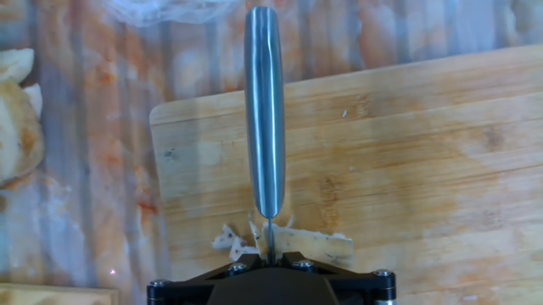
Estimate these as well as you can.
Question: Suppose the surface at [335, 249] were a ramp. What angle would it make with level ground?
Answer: 15°

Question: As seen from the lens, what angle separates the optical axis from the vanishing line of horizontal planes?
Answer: 86°

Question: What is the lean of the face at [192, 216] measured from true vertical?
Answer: 90°

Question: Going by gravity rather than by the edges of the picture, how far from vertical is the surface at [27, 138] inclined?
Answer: 10°

